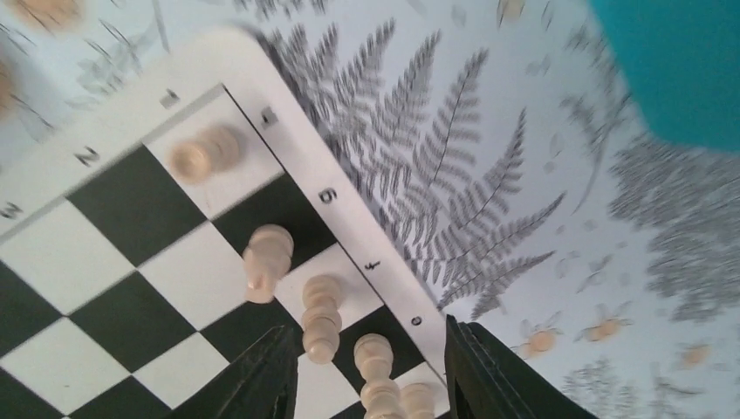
Measured from the fingertips, the board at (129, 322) is 12.3 cm away.
Expressed in the hand's own frame, the displacement to the pale cream pawn at (268, 252) is 3.9 cm to the left, 0.4 cm up and 3.8 cm forward.
